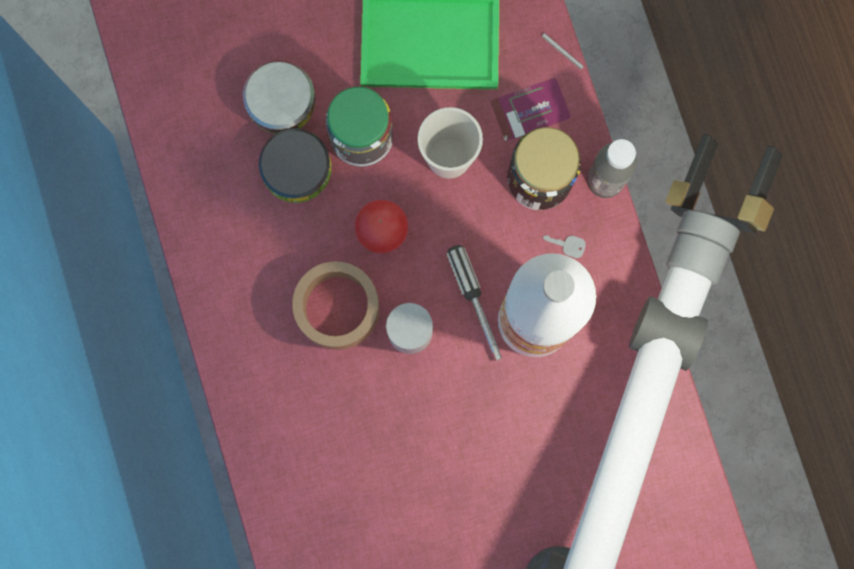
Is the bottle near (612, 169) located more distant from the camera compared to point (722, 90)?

no

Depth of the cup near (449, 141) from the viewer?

1.67 m.

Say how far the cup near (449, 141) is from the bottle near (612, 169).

Just about 0.22 m.

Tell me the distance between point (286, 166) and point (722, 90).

They're about 0.92 m apart.

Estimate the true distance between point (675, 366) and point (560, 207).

That's roughly 0.27 m.

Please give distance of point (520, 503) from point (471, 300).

Looks like 0.25 m.

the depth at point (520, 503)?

I'd say 1.61 m.

